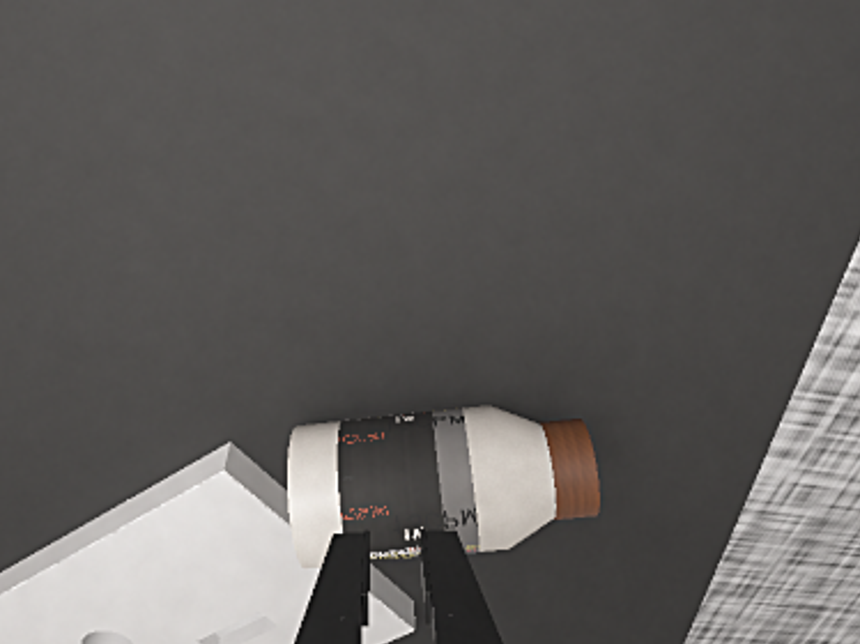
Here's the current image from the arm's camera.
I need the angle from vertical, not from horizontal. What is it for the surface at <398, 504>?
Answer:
56 degrees
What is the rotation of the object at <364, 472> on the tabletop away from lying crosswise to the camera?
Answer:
5 degrees
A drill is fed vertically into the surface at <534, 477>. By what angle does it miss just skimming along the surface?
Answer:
41 degrees
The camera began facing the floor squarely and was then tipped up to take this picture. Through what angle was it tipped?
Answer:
36 degrees
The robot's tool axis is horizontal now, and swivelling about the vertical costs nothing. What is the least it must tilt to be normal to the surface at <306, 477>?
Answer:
28 degrees
